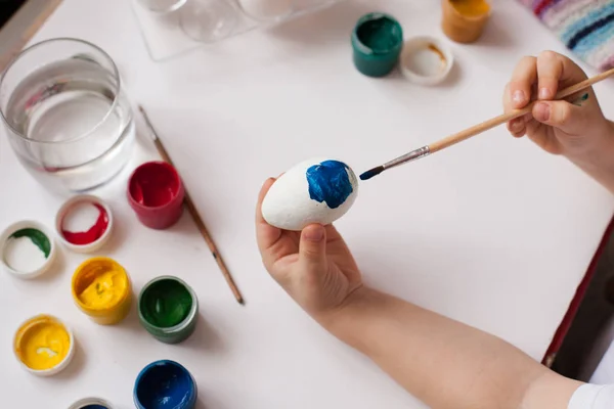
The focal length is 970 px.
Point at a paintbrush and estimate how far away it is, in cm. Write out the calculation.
Position in the image: (193, 212)
Edges: (138, 105), (240, 302)
Apparent span = √((240 - 138)² + (302 - 105)²) = 222 px
Physical span ≈ 15.4 cm
Depth = focal length × physical span / apparent span = 970 × 15.4 / 222 = 67.3 cm
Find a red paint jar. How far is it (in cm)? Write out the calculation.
Position in the image: (156, 194)
Edges: (149, 162), (163, 228)
Apparent span = √((163 - 149)² + (228 - 162)²) = 67 px
Physical span ≈ 4.7 cm
Depth = focal length × physical span / apparent span = 970 × 4.7 / 67 = 68.0 cm
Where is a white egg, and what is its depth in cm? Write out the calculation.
Position in the image: (310, 194)
Edges: (262, 214), (355, 176)
Apparent span = √((355 - 262)² + (214 - 176)²) = 100 px
Physical span ≈ 6.2 cm
Depth = focal length × physical span / apparent span = 970 × 6.2 / 100 = 60.1 cm
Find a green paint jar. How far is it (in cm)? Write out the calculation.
Position in the image: (168, 309)
Edges: (157, 277), (180, 342)
Apparent span = √((180 - 157)² + (342 - 277)²) = 69 px
Physical span ≈ 4.5 cm
Depth = focal length × physical span / apparent span = 970 × 4.5 / 69 = 63.3 cm
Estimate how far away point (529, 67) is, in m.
0.638
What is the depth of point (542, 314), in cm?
64.7
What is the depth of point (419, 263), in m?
0.666
